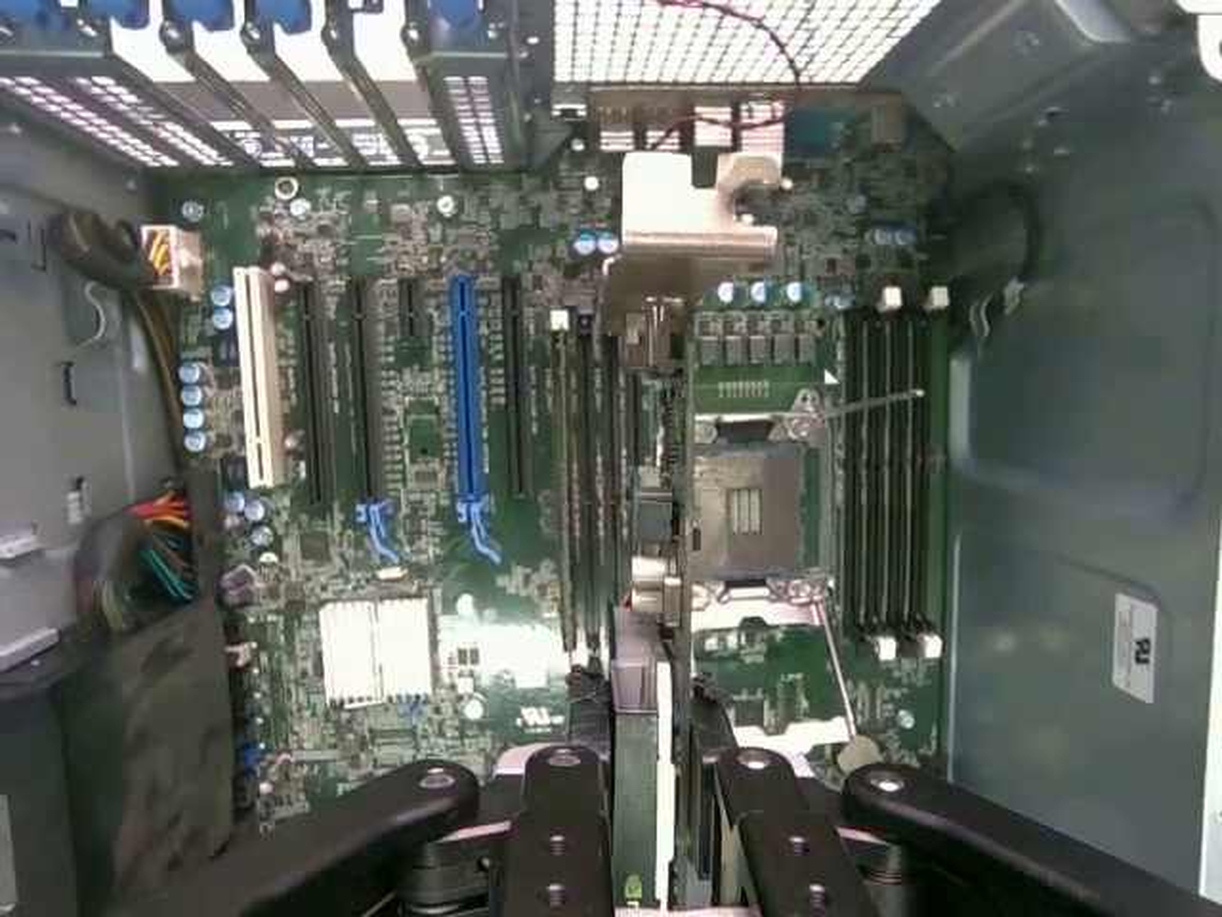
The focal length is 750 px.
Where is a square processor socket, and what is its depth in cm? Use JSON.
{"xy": [749, 486], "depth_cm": 32.3}
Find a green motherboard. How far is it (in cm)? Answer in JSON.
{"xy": [422, 593], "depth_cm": 31.8}
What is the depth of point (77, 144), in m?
0.251
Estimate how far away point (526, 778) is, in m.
0.099
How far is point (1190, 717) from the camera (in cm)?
19.6
